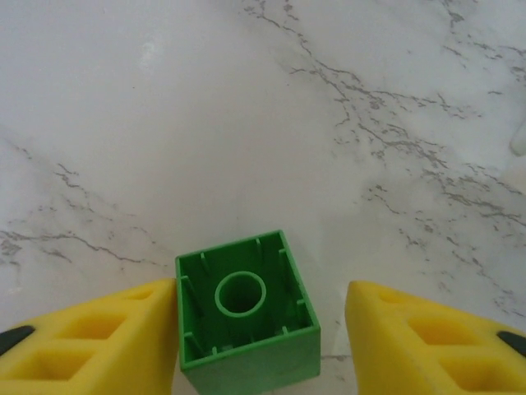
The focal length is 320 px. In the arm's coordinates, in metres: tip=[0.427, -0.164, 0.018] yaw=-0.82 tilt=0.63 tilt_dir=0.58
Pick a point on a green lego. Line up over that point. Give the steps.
Green lego: at (245, 316)
Going straight down, the gripper lands at: (265, 296)
Gap right in the image ≈ -0.007 m
Gap up in the image ≈ -0.002 m
Image right, in the arm's axes = (cos(yaw), sin(yaw)) = (cos(-0.82), sin(-0.82)) = (0.682, -0.731)
Image up, in the arm's axes = (-sin(yaw), cos(yaw)) = (0.731, 0.682)
Move = gap right × image right + gap up × image up = -0.007 × (0.682, -0.731) + (-0.002) × (0.731, 0.682) = (-0.006, 0.004) m
Target = tip + move = (0.427, -0.164) + (-0.006, 0.004) = (0.421, -0.160) m
Length of the move = √((-0.006)² + 0.004²) = 0.007 m
Lined up already (within 0.02 m)? 0.007 < 0.02, so yes
